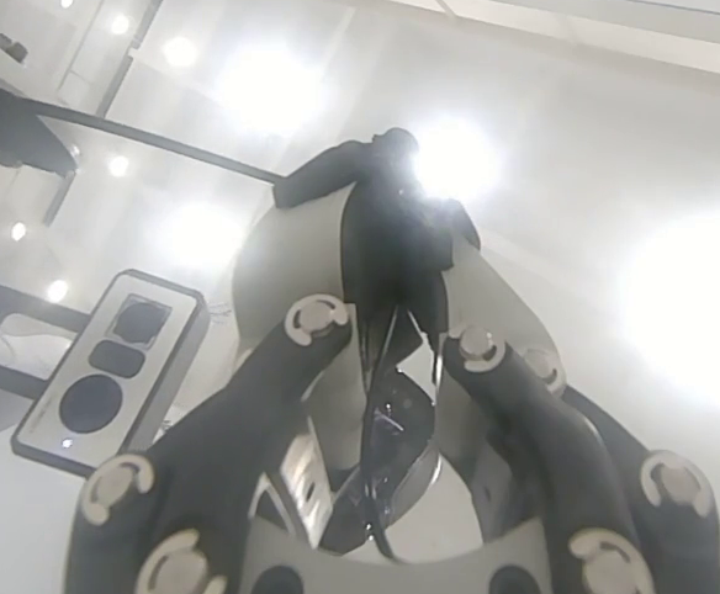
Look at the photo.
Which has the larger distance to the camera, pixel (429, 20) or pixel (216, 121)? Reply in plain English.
For pixel (429, 20) versus pixel (216, 121), the deeper object is pixel (216, 121).

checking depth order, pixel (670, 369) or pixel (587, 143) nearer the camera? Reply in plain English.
Of pixel (670, 369) and pixel (587, 143), the shallower in depth is pixel (670, 369).

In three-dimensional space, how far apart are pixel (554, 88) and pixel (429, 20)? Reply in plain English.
The distance of pixel (554, 88) from pixel (429, 20) is about 0.98 meters.

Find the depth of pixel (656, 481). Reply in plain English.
Along the camera's viewing axis, pixel (656, 481) is 0.08 meters out.

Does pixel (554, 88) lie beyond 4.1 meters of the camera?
Nope

